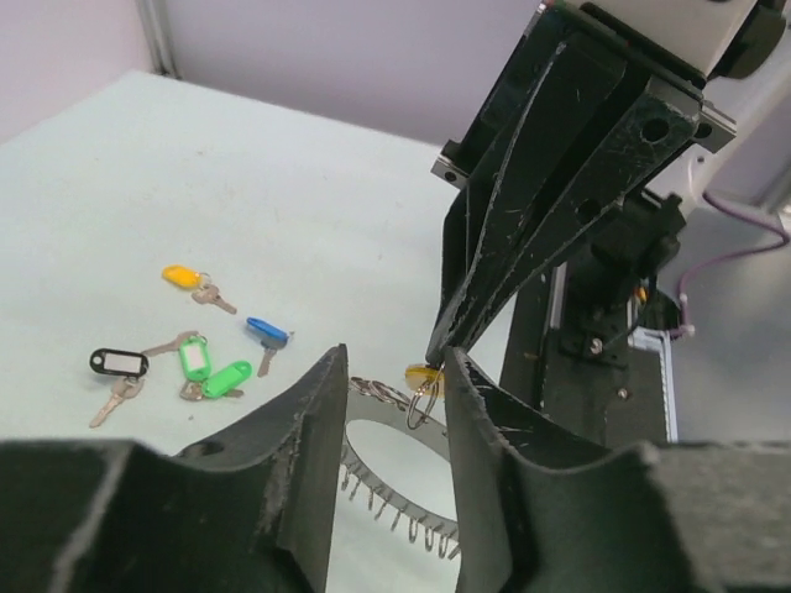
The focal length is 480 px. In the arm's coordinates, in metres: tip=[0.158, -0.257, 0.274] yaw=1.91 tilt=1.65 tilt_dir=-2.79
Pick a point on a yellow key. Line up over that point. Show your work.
Yellow key: pixel (420, 374)
Going straight down, the gripper lands at: (360, 584)
Offset right in the image ≈ 0.015 m
Offset up in the image ≈ 0.027 m
Image right, in the arm's axes = (cos(yaw), sin(yaw)) = (cos(1.91), sin(1.91)) = (-0.333, 0.943)
Image up, in the arm's axes = (-sin(yaw), cos(yaw)) = (-0.943, -0.333)
Move = offset right * image right + offset up * image up = 0.015 * (-0.333, 0.943) + 0.027 * (-0.943, -0.333) = (-0.030, 0.005) m
Goal = tip + move = (0.158, -0.257) + (-0.030, 0.005) = (0.128, -0.252) m
Length of the move = sqrt((-0.030)^2 + 0.005^2) = 0.030 m
Lined up before moving (within 0.02 m)? 0.030 >= 0.02, so no
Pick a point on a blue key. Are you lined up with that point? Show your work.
Blue key: pixel (266, 329)
Going straight down, the gripper lands at: (360, 584)
Offset right in the image ≈ -0.103 m
Offset up in the image ≈ 0.211 m
Image right, in the arm's axes = (cos(yaw), sin(yaw)) = (cos(1.91), sin(1.91)) = (-0.333, 0.943)
Image up, in the arm's axes = (-sin(yaw), cos(yaw)) = (-0.943, -0.333)
Move = offset right * image right + offset up * image up = -0.103 * (-0.333, 0.943) + 0.211 * (-0.943, -0.333) = (-0.165, -0.167) m
Goal = tip + move = (0.158, -0.257) + (-0.165, -0.167) = (-0.007, -0.424) m
Length of the move = sqrt((-0.165)^2 + (-0.167)^2) = 0.235 m
Lined up (within 0.02 m)? 0.235 >= 0.02, so no
